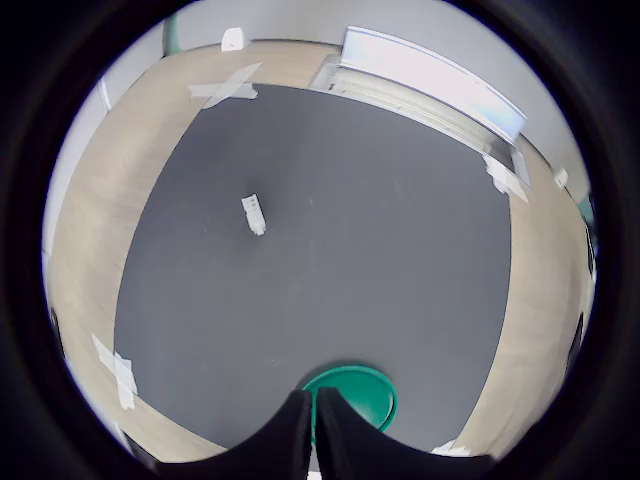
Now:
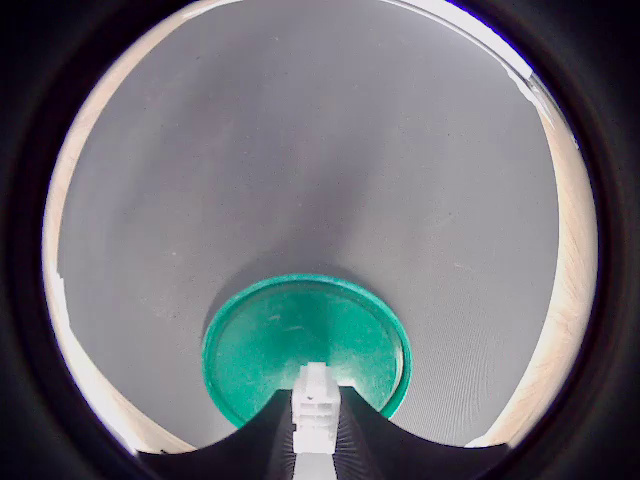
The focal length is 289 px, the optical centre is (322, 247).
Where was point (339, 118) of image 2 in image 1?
[355, 285]
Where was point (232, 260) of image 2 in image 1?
[306, 364]
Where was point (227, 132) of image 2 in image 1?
[292, 295]
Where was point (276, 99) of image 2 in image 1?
[318, 272]
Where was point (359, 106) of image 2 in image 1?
[366, 274]
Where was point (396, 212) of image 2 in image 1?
[385, 334]
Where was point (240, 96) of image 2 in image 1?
[294, 267]
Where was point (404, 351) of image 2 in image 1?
[393, 394]
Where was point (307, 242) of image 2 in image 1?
[343, 353]
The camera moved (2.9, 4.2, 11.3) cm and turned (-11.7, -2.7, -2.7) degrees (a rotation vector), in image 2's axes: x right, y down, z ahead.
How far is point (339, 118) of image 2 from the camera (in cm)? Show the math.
Match in image 1: (355, 285)
Lens distortion: too large to triangulate
Depth ≈ 11.3 cm
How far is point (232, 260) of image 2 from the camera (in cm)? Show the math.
Match in image 1: (306, 364)
Lens distortion: too large to triangulate
Depth ≈ 10.6 cm
